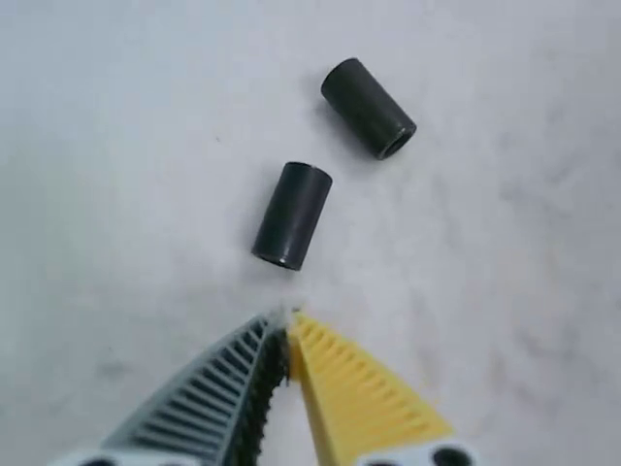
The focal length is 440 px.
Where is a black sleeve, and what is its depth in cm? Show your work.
Location: (292, 215)
Opposite edges: (274, 263), (310, 165)
Span in pixels = √((310 - 274)² + (263 - 165)²) = 104 px
Actual span ≈ 3.5 cm
Distance from the camera = focal length · actual span / span in pixels = 440 · 3.5 / 104 = 14.8 cm
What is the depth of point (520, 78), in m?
0.169
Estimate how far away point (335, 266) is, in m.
0.155
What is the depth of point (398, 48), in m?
0.175
